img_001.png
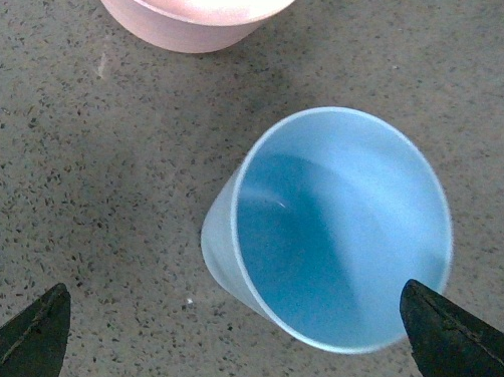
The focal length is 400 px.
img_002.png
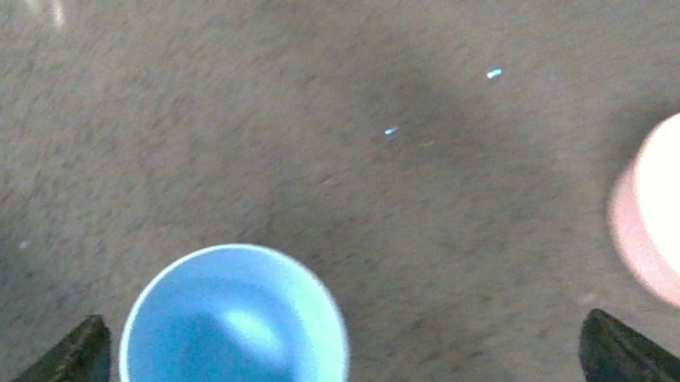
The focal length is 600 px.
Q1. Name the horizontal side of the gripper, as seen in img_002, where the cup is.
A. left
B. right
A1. A. left

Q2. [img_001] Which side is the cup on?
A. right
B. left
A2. A. right

